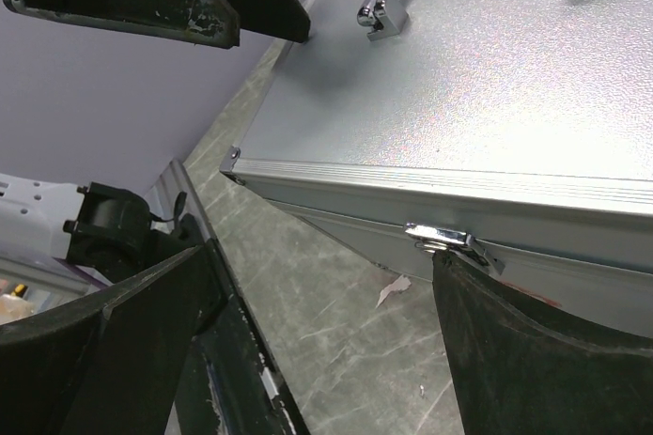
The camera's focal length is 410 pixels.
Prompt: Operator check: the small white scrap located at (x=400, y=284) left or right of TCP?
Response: Right.

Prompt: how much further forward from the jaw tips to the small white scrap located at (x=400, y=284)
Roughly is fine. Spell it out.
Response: Seven centimetres.

